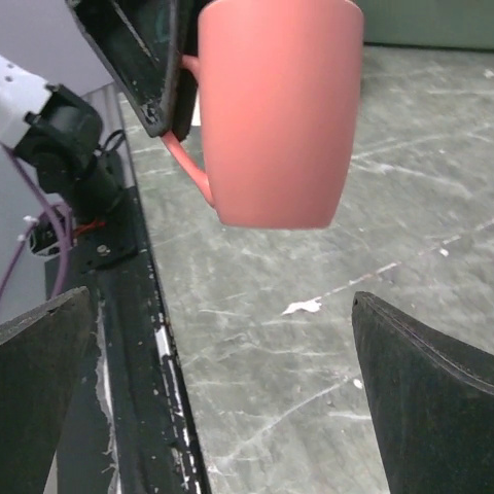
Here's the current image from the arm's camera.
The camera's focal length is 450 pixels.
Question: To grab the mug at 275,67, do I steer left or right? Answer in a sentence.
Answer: The answer is right.

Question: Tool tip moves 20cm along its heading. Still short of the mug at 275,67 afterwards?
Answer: No

